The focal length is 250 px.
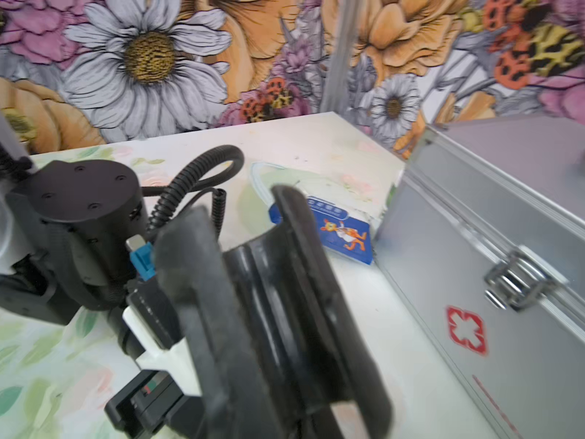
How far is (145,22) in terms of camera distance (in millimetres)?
440

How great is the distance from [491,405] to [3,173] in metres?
0.386

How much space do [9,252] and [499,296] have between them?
1.123ft

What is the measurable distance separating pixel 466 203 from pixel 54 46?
0.643 metres

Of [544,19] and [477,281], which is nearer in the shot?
[477,281]

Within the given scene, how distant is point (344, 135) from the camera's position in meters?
0.585

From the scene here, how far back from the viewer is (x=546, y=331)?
6.62 inches

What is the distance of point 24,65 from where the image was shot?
0.392m

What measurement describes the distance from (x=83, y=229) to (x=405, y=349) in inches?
11.48

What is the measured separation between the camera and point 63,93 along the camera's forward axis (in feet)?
1.434

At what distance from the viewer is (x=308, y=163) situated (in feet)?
1.595

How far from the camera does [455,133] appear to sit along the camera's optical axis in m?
0.222

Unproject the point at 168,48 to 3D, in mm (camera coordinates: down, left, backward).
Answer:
(-317, 250, -478)

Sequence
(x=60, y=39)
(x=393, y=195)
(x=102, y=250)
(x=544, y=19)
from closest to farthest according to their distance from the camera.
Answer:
(x=102, y=250) < (x=393, y=195) < (x=544, y=19) < (x=60, y=39)

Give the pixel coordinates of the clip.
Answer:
(264, 304)

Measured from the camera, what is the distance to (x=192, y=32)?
1.580 feet

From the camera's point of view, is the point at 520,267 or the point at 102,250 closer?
the point at 102,250

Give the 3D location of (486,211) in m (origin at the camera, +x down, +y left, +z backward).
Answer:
(-0.005, -0.137, -0.191)
